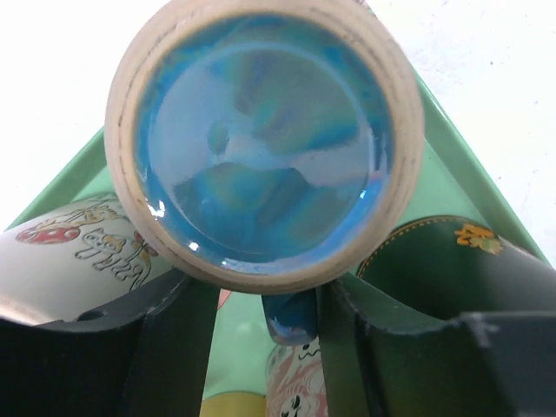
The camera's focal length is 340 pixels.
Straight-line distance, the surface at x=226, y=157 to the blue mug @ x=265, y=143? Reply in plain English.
distance from the surface at x=226, y=157 to the blue mug @ x=265, y=143 is roughly 0.011 meters
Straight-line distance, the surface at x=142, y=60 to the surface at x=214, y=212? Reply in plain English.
distance from the surface at x=142, y=60 to the surface at x=214, y=212 is roughly 0.042 meters
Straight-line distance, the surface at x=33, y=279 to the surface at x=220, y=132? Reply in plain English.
distance from the surface at x=33, y=279 to the surface at x=220, y=132 is roughly 0.082 meters
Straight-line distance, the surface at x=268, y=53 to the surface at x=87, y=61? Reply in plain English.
distance from the surface at x=268, y=53 to the surface at x=87, y=61 is roughly 0.151 meters
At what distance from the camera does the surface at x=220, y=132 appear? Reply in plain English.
The surface at x=220, y=132 sits 0.091 meters from the camera.
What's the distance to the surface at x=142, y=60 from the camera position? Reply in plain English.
In camera coordinates, the surface at x=142, y=60 has a depth of 0.082 meters.
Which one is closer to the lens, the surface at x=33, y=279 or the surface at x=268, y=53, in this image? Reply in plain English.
Between the surface at x=268, y=53 and the surface at x=33, y=279, the nearer to the camera turns out to be the surface at x=268, y=53.
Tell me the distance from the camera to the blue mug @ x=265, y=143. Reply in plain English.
The blue mug @ x=265, y=143 lies at roughly 0.092 meters from the camera.
